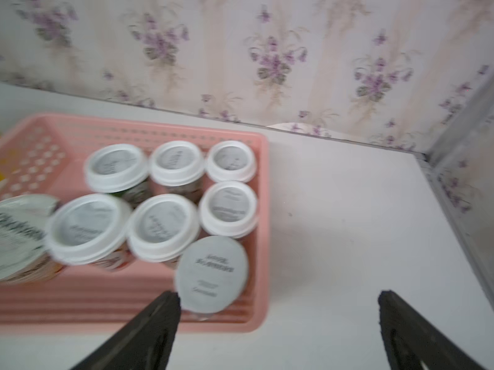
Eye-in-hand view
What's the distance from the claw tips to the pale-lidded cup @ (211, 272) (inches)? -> 5.4
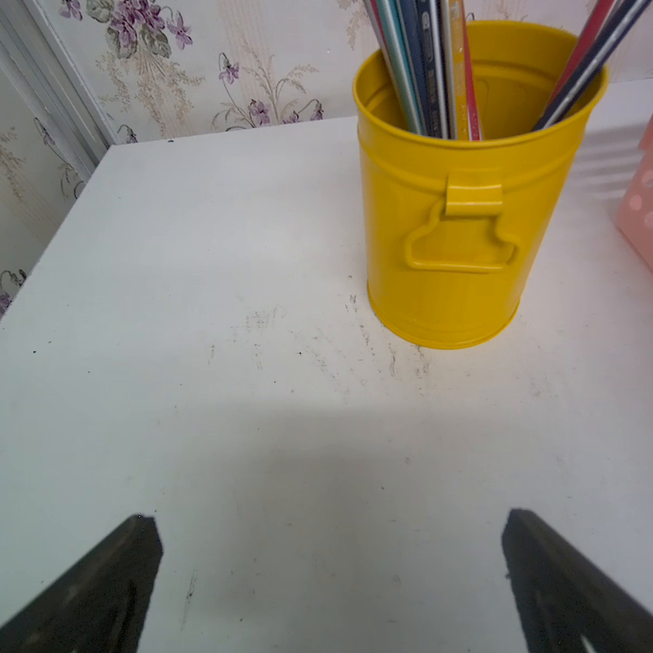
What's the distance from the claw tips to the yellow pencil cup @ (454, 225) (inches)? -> 4.0
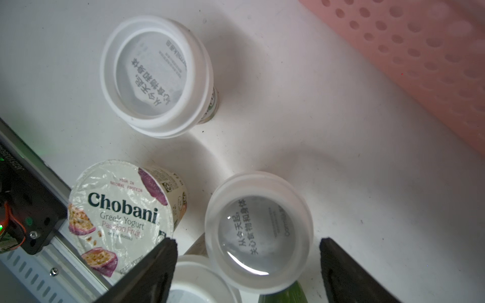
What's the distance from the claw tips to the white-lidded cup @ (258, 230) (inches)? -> 0.8
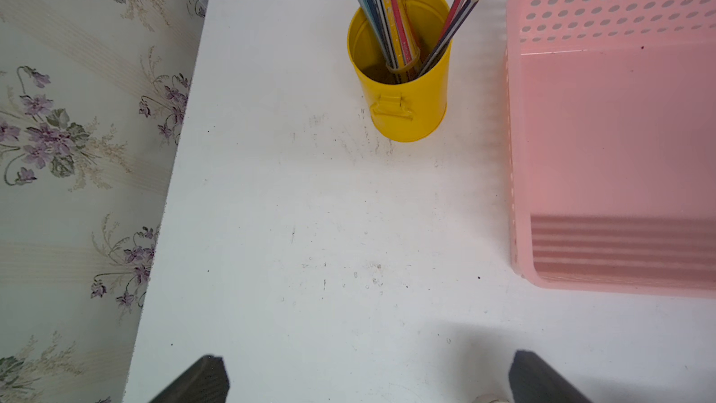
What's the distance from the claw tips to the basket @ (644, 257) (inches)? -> 12.4
